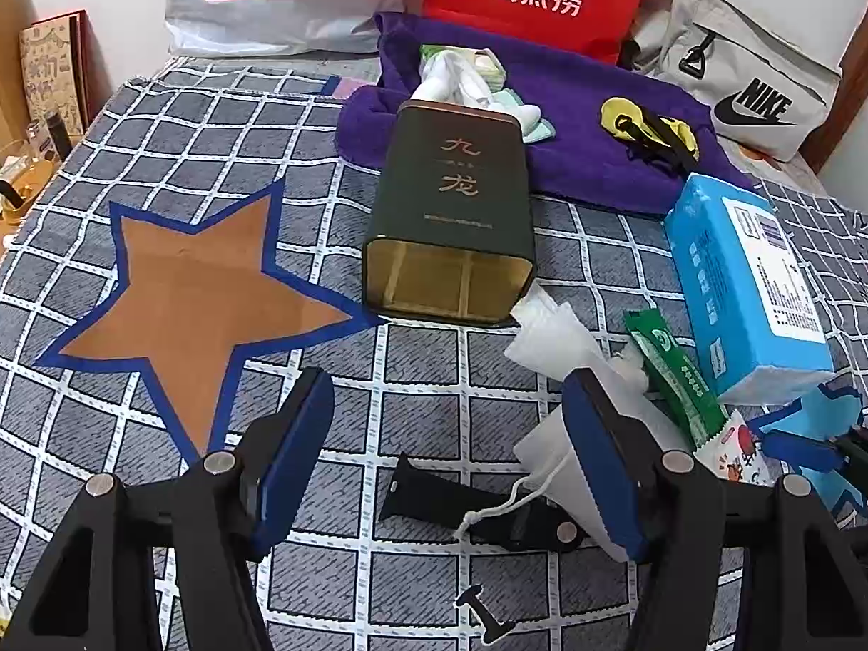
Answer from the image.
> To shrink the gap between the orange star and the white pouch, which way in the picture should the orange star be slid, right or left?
right
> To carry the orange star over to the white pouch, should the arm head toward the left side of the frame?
no
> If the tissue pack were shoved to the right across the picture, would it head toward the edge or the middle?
the edge
